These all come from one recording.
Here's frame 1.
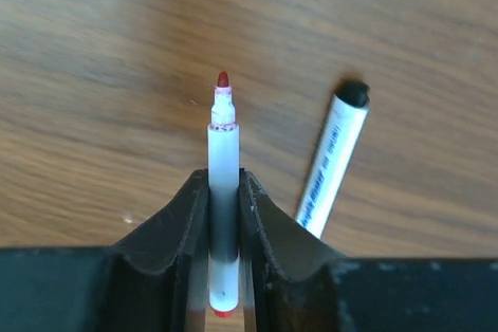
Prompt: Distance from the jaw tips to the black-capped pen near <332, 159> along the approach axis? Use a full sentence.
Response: The gripper's remaining advance to be level with the black-capped pen near <332, 159> is 1.8 cm.

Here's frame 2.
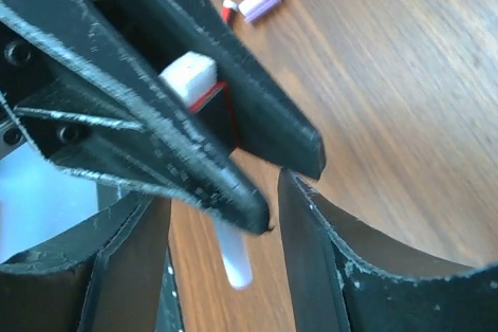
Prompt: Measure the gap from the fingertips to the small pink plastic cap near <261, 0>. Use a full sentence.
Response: From the end effector fingertips to the small pink plastic cap near <261, 0> it is 28.6 cm.

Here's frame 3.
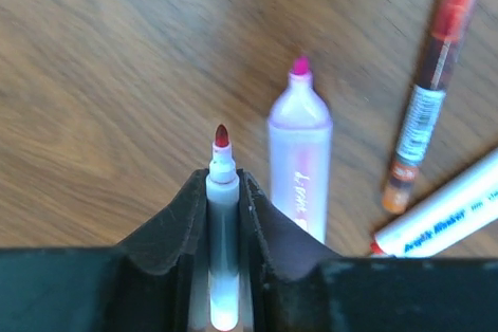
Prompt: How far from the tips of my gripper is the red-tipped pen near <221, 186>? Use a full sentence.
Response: From the fingertips, the distance to the red-tipped pen near <221, 186> comes to 3.4 cm.

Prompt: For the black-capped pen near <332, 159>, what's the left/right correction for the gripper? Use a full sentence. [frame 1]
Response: The lateral offset of the black-capped pen near <332, 159> from the gripper fingertips is 4.5 cm right.

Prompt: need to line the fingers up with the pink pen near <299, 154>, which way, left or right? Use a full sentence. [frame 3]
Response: Aligning the TCP with the pink pen near <299, 154> requires a shift to the right.

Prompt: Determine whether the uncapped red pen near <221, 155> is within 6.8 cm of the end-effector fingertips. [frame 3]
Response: yes

